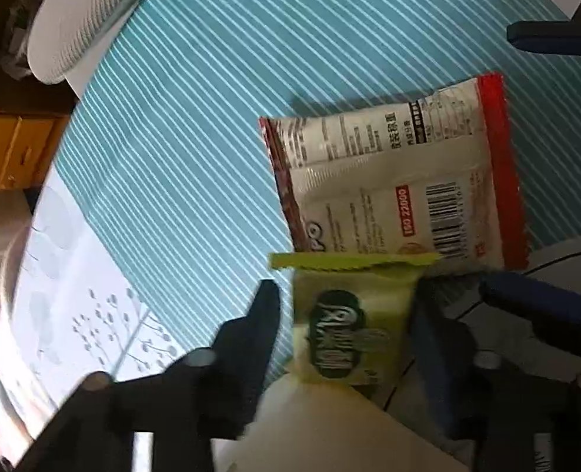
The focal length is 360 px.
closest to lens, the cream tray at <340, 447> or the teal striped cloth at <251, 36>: the cream tray
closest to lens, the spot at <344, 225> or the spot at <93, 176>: the spot at <344, 225>
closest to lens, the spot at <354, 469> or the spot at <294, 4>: the spot at <354, 469>
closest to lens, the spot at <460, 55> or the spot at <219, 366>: the spot at <219, 366>
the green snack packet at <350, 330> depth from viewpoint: 11.9 cm
